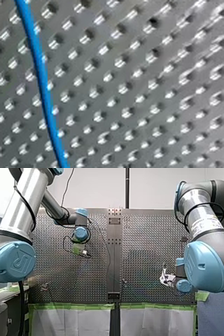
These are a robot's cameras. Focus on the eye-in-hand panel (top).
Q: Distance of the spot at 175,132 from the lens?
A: 306 millimetres
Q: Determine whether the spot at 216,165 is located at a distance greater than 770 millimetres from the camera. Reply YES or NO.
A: NO
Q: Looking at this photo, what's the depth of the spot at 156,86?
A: 288 millimetres
